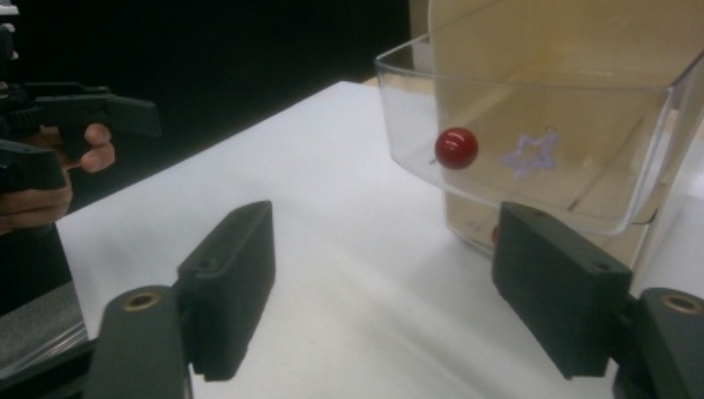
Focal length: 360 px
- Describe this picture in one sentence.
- Two dark gripper fingers reach over a white table toward a clear plastic drawer unit, with a hand and another dark gripper visible at the left.
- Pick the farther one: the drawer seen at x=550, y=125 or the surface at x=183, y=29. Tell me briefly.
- The surface at x=183, y=29 is more distant.
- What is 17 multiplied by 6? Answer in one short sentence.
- 17 multiplied by 6 is 102.
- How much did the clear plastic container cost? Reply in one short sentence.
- I can't tell its price from the photo.
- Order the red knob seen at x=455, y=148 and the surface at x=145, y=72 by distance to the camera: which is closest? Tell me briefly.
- That's the red knob seen at x=455, y=148.
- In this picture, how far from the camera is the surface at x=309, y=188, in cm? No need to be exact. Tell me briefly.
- I'd say 41 cm.
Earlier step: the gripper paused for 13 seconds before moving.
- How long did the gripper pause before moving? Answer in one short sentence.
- The gripper paused for 13 seconds.
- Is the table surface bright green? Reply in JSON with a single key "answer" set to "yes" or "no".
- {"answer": "no"}
